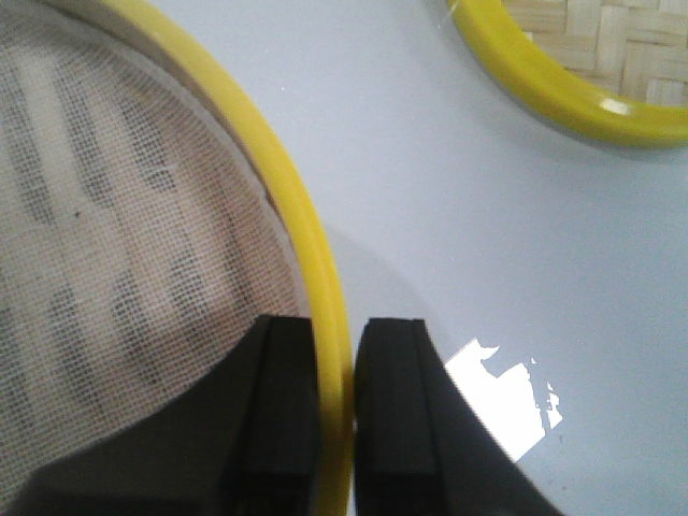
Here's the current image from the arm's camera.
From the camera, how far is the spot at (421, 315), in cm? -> roughly 24.0 centimeters
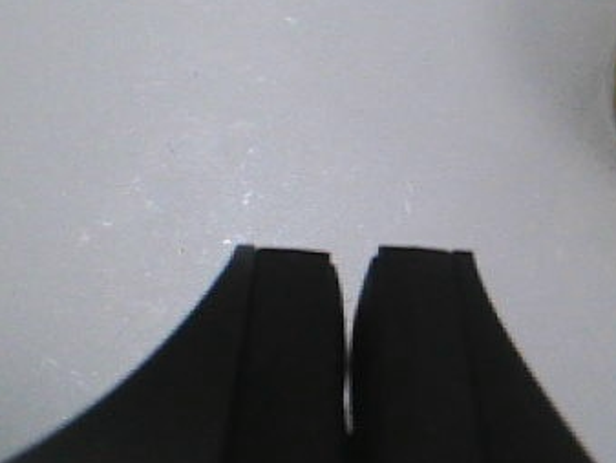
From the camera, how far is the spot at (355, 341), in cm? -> roughly 11.1 centimeters
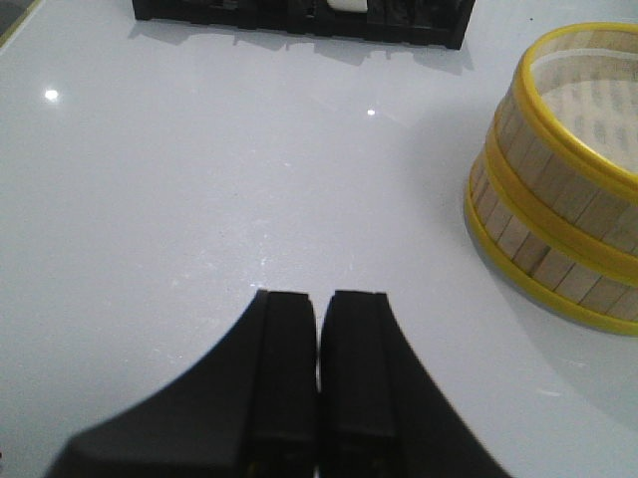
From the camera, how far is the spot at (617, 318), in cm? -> roughly 35.0 centimeters
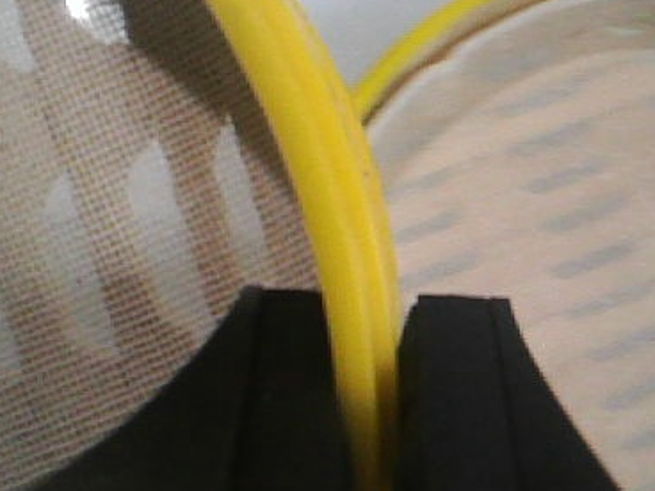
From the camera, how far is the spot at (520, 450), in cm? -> roughly 8.5 centimeters
